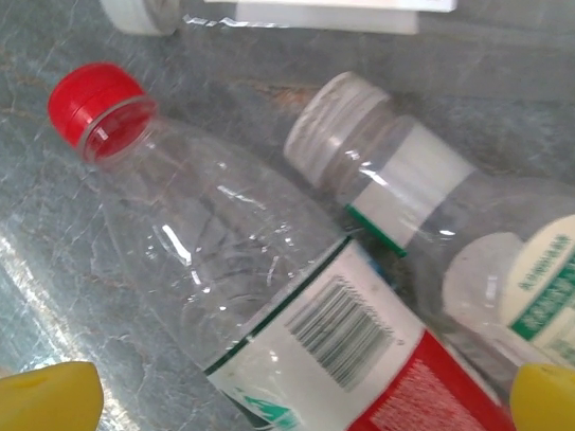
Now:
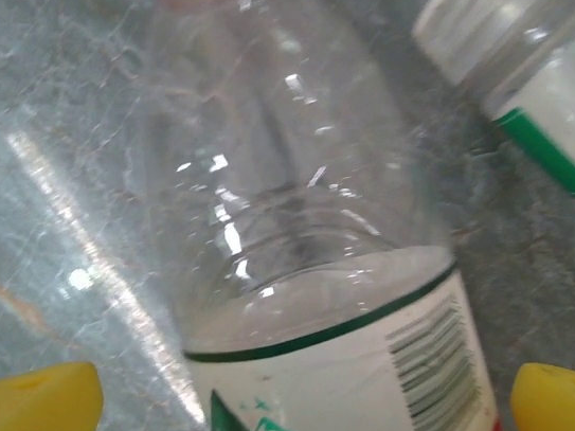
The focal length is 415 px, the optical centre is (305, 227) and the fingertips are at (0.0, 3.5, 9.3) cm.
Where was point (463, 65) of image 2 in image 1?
[315, 174]
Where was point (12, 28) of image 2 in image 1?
[7, 160]
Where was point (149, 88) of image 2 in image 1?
[108, 198]
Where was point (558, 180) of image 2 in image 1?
[393, 250]
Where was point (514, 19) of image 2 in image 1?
[337, 146]
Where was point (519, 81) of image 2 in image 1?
[348, 184]
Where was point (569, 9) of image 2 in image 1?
[367, 140]
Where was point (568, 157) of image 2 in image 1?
[389, 237]
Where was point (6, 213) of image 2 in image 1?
out of view
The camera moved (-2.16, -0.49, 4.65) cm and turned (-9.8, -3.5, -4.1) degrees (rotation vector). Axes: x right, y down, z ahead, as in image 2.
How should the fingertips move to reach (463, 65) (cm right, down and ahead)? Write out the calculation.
Match in image 1: (315, 174)
Lens distortion: small
Without the rotation = (315, 174) rotated by (9.8, 3.5, 4.1) degrees = (348, 101)
Parallax in x = 348 − 463 = -115 px
Pixels from centre = 348 − 305 = 43 px
Depth = (focal length × move right − pixels from centre × move ahead) ÷ parallax = (415 × (-2.16) − 43 × 4.65) ÷ (-115) = (-896.4 − 199.95) ÷ (-115) = -1096.35 ÷ (-115) = 9.5 cm
Right of the camera = (x − centre x) × depth ÷ focal length = (463 − 305) × 9.5 ÷ 415 = 3.6 cm
Down from the camera = (y − centre y) × depth ÷ focal length = (65 − 227) × 9.5 ÷ 415 = -3.7 cm
Offset = (right, down, depth) − fingertips = (3.6, -3.7, 9.5) − (0.0, 3.5, 9.3) = (3.6, -7.2, 0.2) cm
Between the fingers? no
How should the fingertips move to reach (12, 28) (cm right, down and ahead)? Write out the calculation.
Match in image 1: (7, 160)
Lens distortion: small
Without the rotation = (7, 160) rotated by (9.8, 3.5, 4.1) degrees = (39, 68)
Parallax in y = 68 − 28 = 40 px
Pixels from centre = 68 − 227 = -159 px
Depth = (focal length × move down − pixels from centre × move ahead) ÷ parallax = (415 × (-0.49) − (-159) × 4.65) ÷ 40 = (-203.35 − (-739.35)) ÷ 40 = 536 ÷ 40 = 13.4 cm
Right of the camera ≈ -9.6 cm
Down from the camera ≈ -6.5 cm
Offset = (right, down, depth) − fingertips = (-9.6, -6.5, 13.4) − (0.0, 3.5, 9.3) = (-9.6, -10.0, 4.1) cm
Between the fingers? no
